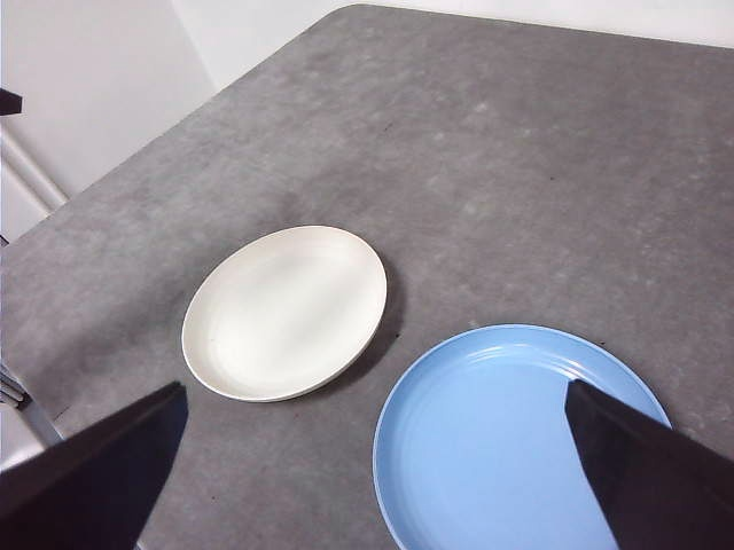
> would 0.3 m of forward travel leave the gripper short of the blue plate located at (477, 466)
No.
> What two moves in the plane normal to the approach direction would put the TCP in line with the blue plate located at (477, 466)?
Go 0.071 m right and 0.188 m down.
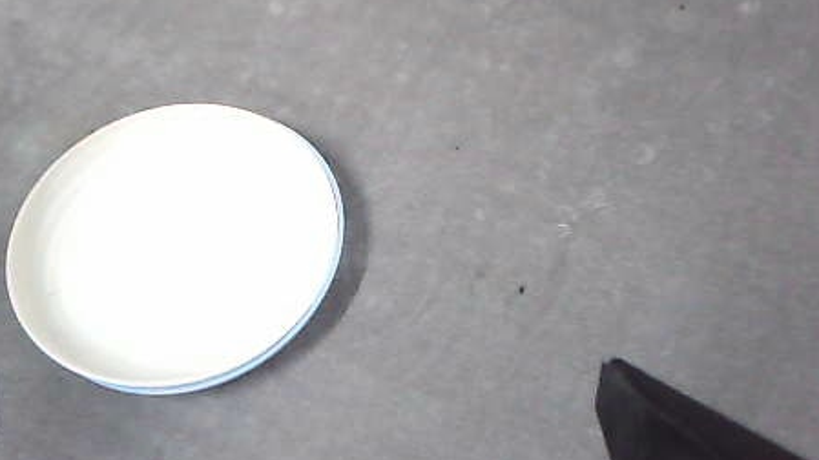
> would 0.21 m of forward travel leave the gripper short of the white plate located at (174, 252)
Yes.
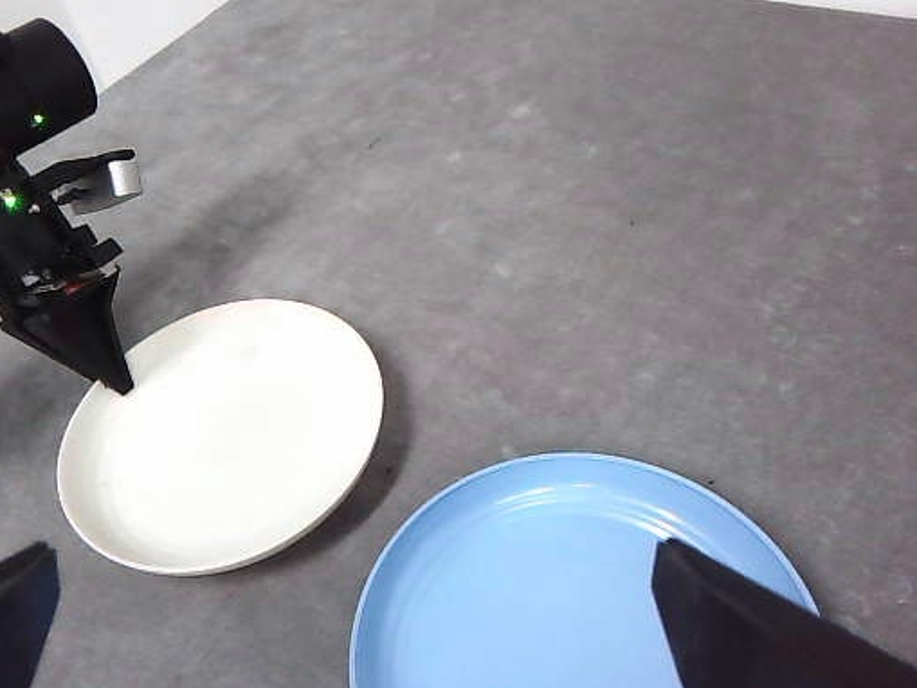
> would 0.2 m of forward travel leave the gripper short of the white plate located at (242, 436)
Yes.
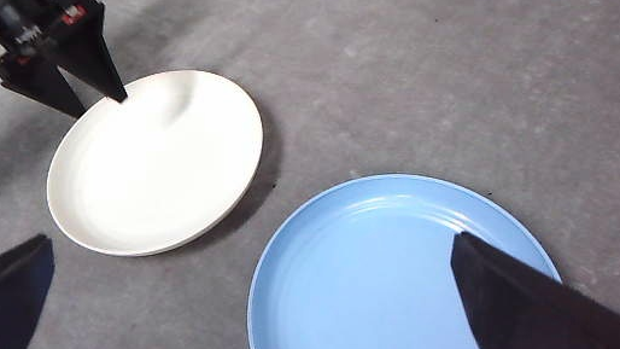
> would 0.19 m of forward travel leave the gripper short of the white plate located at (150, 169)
Yes.
